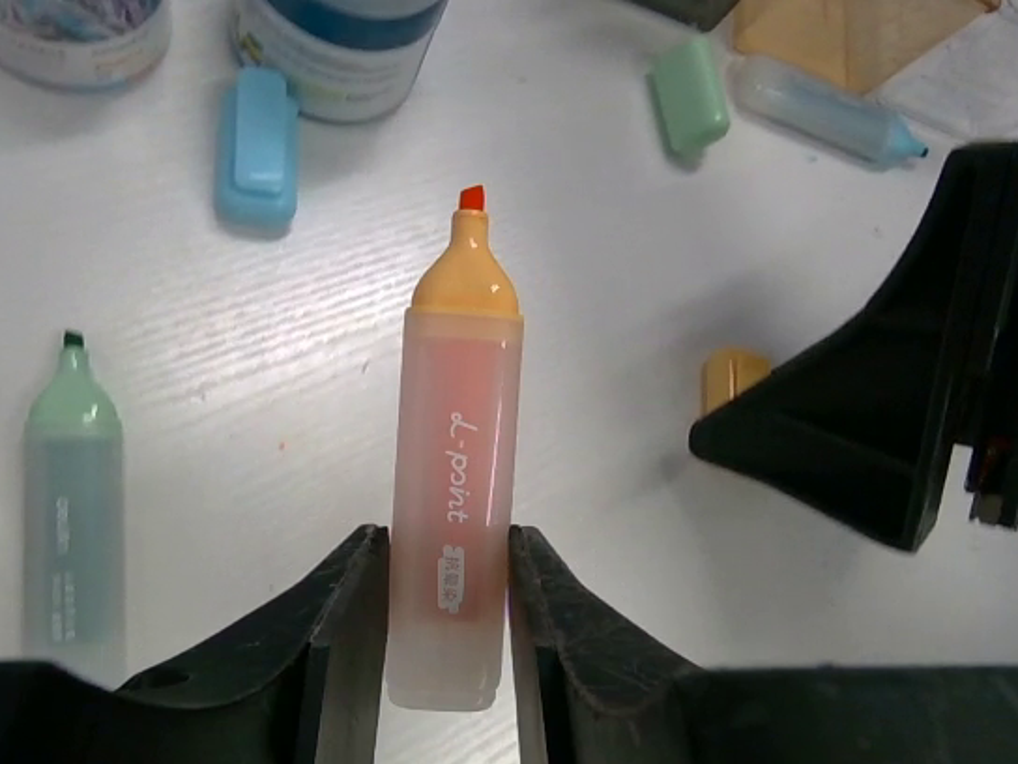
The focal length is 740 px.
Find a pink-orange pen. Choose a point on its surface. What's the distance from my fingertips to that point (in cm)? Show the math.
Where the fingertips would meet: at (447, 540), depth ≈ 14.9 cm
Pink-orange pen: at (461, 360), depth ≈ 13.8 cm
Ahead = object depth - fingertip depth = 13.8 - 14.9 = -1.1 cm
Right of the fingertips ≈ 0.3 cm
Down from the fingertips ≈ -3.5 cm
Straight-line distance = √(ahead² + right² + down²) = √((-1.1)² + 0.3² + (-3.5)²) = 3.7 cm
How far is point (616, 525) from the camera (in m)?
0.26
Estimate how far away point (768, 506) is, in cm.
28.0
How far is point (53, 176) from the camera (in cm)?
21.2
